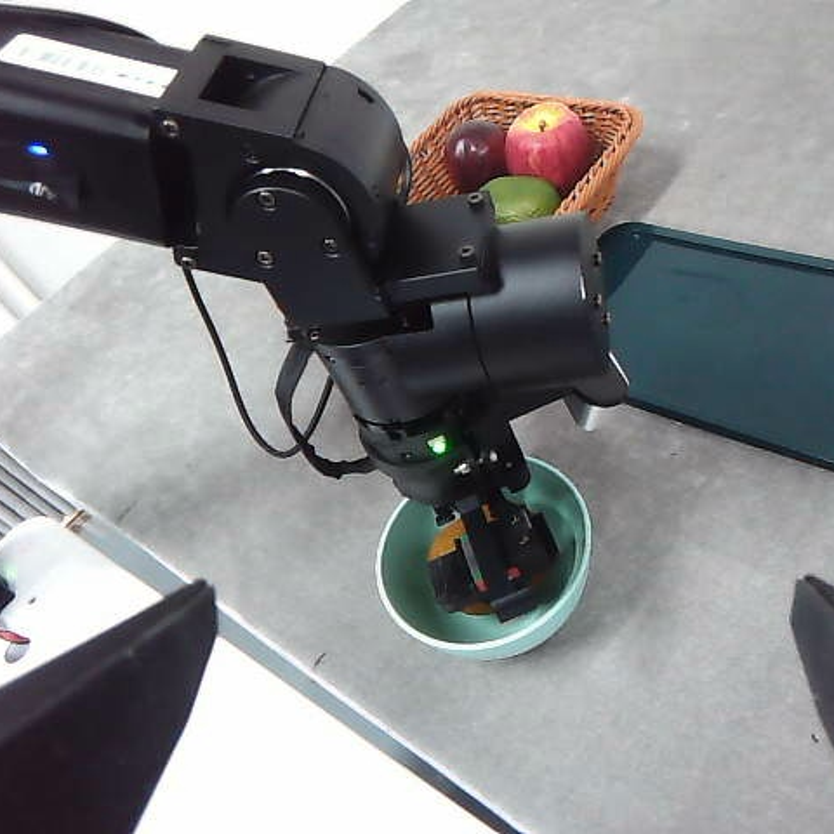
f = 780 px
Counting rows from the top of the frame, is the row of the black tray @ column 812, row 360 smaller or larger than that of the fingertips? Smaller.
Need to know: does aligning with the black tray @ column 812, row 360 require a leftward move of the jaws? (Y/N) N.
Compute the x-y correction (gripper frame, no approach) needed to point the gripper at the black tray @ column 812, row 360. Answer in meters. right by 0.20, then down by 0.08
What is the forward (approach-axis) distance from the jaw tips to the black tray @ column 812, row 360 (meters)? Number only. 0.38
